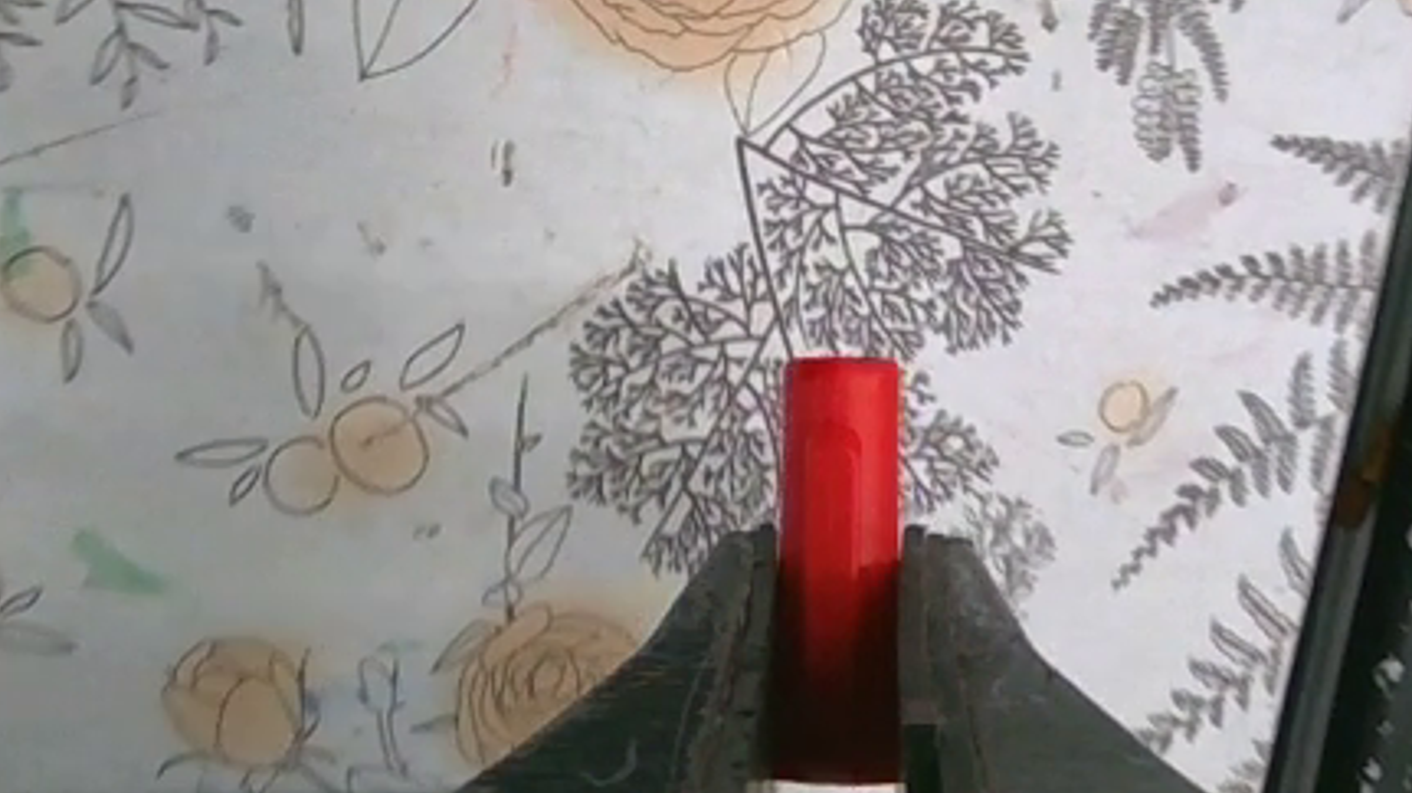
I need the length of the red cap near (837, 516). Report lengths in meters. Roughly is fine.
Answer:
around 0.04 m
